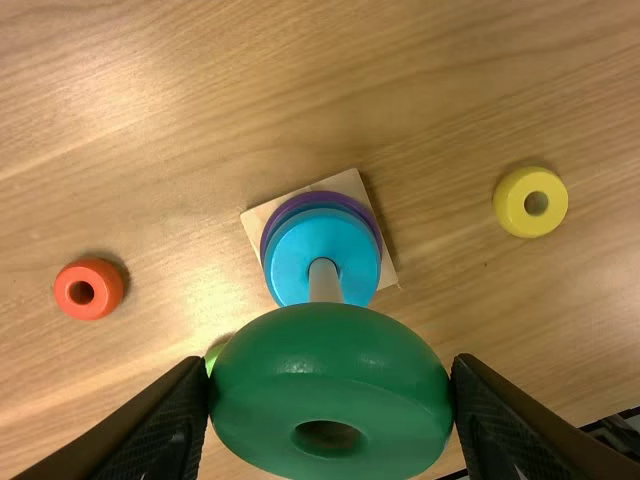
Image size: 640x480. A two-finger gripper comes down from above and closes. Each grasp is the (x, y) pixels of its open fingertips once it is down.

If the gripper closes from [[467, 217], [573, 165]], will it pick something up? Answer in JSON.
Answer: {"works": true}

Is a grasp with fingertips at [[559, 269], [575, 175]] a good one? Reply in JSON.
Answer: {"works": false, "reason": "misses"}

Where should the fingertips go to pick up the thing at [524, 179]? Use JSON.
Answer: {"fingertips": [[513, 248], [533, 153]]}

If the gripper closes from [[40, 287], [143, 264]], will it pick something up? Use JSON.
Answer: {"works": true}

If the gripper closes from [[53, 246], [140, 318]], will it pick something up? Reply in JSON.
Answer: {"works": true}

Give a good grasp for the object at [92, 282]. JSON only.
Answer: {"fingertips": [[69, 246], [119, 324]]}

